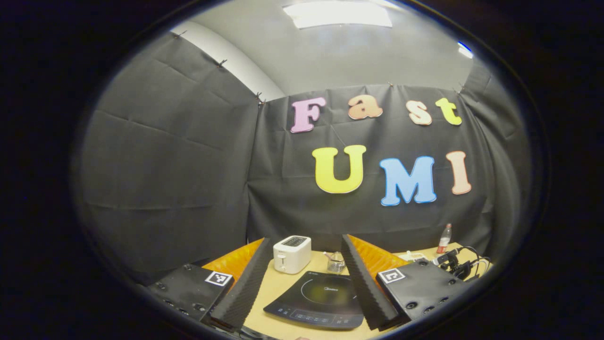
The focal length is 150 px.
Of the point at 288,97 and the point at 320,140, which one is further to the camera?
the point at 288,97

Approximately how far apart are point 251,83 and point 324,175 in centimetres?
197.8

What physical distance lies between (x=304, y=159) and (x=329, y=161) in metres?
0.187

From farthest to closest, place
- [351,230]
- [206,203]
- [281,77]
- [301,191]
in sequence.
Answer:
[281,77] → [301,191] → [351,230] → [206,203]

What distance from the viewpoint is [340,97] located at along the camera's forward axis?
112.3 centimetres

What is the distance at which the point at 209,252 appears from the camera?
685 millimetres

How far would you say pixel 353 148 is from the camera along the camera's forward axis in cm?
98.3

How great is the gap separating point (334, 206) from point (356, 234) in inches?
10.12

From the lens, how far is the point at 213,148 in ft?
2.837

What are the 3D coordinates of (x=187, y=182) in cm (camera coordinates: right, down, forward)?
(-63.5, 6.3, 65.4)

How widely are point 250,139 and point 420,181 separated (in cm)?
138.4

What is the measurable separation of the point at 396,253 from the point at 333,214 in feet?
1.783

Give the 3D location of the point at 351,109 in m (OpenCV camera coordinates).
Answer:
(0.386, -0.561, 1.055)

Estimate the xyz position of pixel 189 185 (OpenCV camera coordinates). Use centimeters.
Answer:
(-63.0, 8.8, 67.3)

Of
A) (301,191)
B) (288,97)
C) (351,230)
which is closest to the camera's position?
(351,230)

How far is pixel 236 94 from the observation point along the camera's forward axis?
3.455ft

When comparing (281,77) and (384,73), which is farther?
(281,77)

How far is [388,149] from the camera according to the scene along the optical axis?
2.899 feet

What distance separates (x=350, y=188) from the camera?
93.3cm

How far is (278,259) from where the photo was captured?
615 millimetres

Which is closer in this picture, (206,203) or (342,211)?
(206,203)

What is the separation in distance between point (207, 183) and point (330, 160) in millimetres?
834

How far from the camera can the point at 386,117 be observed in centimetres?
92.7
